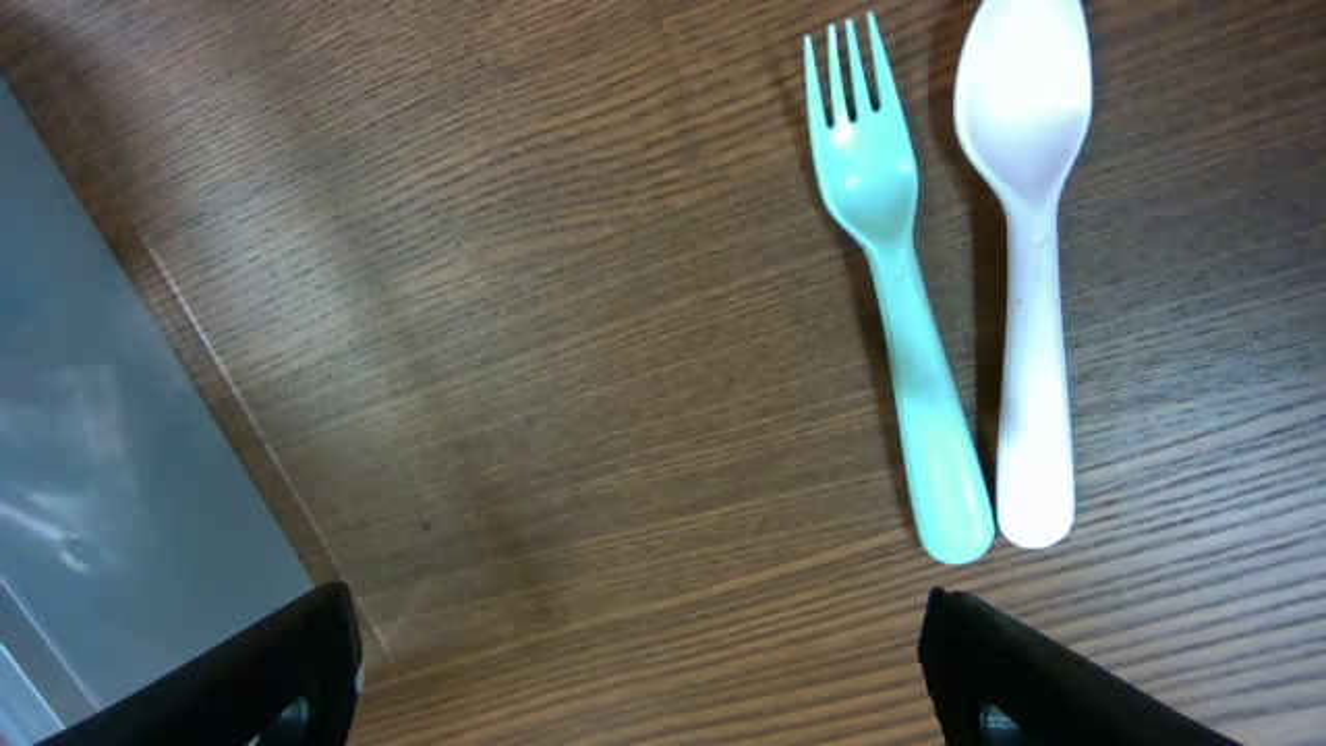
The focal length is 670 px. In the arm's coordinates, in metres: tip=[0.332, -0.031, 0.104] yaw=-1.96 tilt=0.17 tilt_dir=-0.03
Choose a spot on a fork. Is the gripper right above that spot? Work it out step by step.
Fork: pixel (862, 154)
Where the gripper would land: (681, 384)
Gap right in the image: about 0.047 m
Gap up in the image: about 0.067 m
Image right, in the arm's axes = (cos(yaw), sin(yaw)) = (cos(-1.96), sin(-1.96)) = (-0.379, -0.925)
Image up, in the arm's axes = (-sin(yaw), cos(yaw)) = (0.925, -0.379)
Move = gap right * image right + gap up * image up = 0.047 * (-0.379, -0.925) + 0.067 * (0.925, -0.379) = (0.044, -0.069) m
New position = tip + move = (0.332, -0.031) + (0.044, -0.069) = (0.376, -0.100) m
Distance to move = sqrt(0.044^2 + (-0.069)^2) = 0.082 m
Lined up (within 0.02 m)? 0.082 >= 0.02, so no
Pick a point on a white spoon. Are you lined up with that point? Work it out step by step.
White spoon: pixel (1024, 65)
Where the gripper would land: (681, 384)
Gap right in the image: about 0.084 m
Gap up in the image: about 0.087 m
Image right, in the arm's axes = (cos(yaw), sin(yaw)) = (cos(-1.96), sin(-1.96)) = (-0.379, -0.925)
Image up, in the arm's axes = (-sin(yaw), cos(yaw)) = (0.925, -0.379)
Move = gap right * image right + gap up * image up = 0.084 * (-0.379, -0.925) + 0.087 * (0.925, -0.379) = (0.049, -0.111) m
New position = tip + move = (0.332, -0.031) + (0.049, -0.111) = (0.381, -0.142) m
Distance to move = sqrt(0.049^2 + (-0.111)^2) = 0.121 m
Lined up (within 0.02 m)? 0.121 >= 0.02, so no
